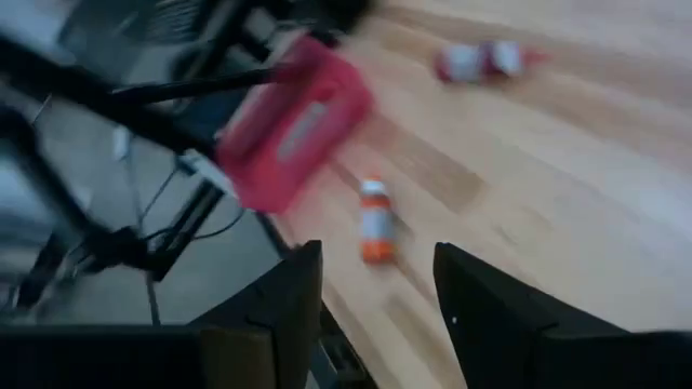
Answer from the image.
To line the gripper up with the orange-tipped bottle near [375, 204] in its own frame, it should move 2.2 cm to the right and 9.7 cm down.
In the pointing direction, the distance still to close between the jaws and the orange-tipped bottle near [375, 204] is 28.2 cm.
